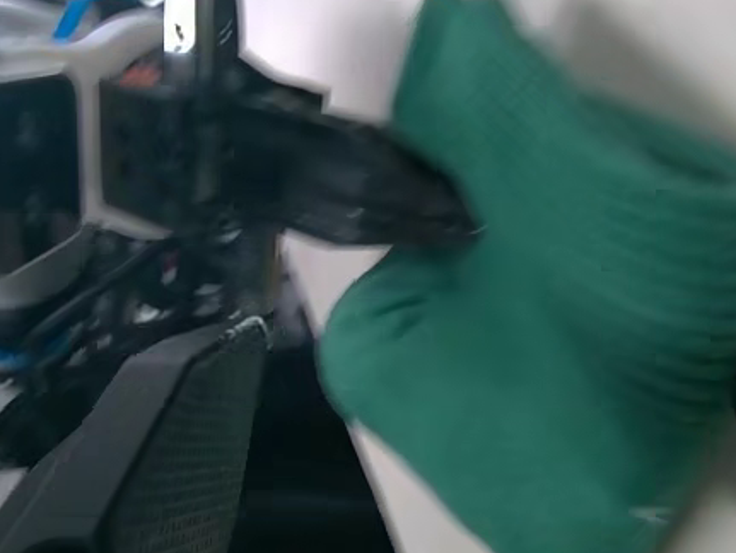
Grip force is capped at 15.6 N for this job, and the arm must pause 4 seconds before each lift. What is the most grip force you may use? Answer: 15.6 N
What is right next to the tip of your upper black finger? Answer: The green fabric
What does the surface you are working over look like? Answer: A plain, whitish surface
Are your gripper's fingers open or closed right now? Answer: The gripper is open, with its fingers apart.
How far away from the viewer does the green fabric at (574, 357) sit? Answer: 10.5 centimeters
